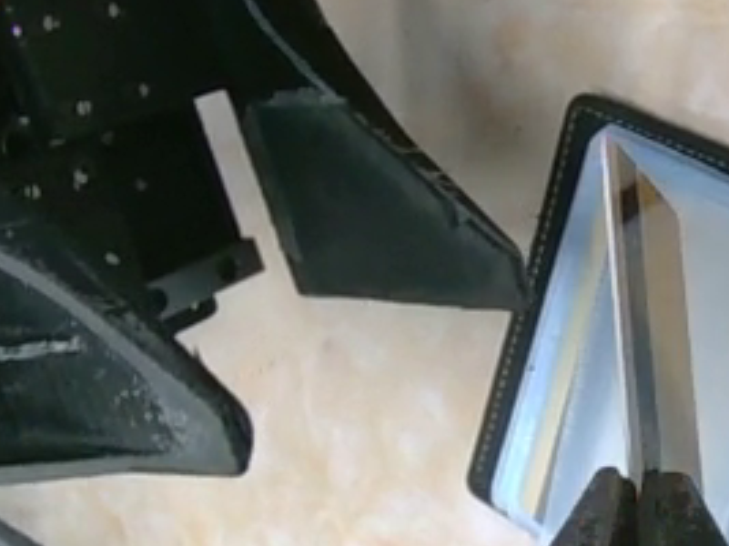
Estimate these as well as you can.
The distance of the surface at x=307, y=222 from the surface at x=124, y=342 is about 3.3 inches.
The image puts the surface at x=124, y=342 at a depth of 8.0 inches.
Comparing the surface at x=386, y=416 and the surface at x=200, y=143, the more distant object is the surface at x=386, y=416.
